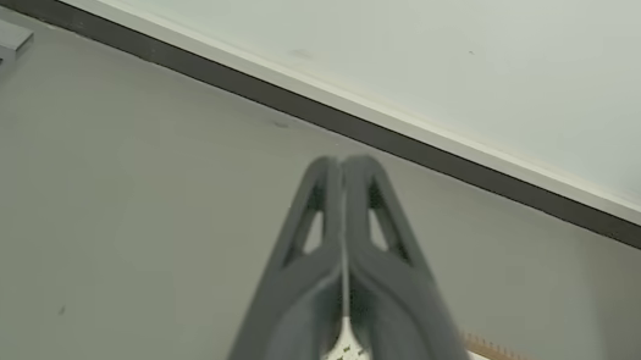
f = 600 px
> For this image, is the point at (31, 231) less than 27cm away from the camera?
no
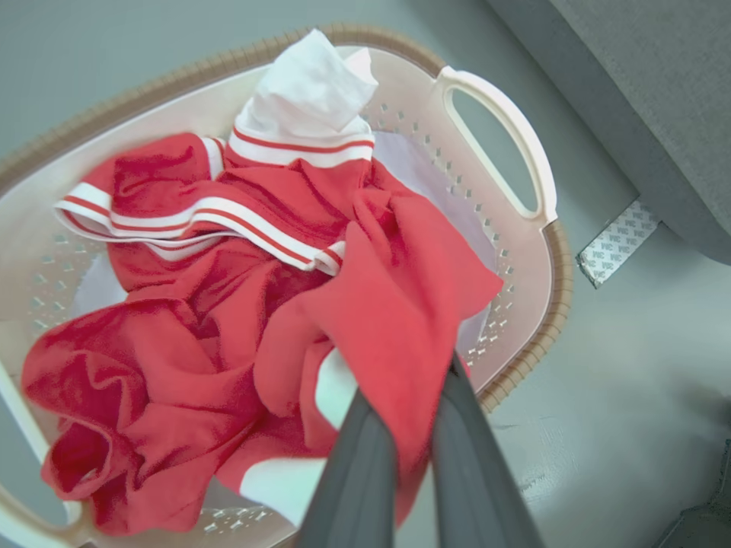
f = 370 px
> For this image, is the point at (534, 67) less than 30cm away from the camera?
no
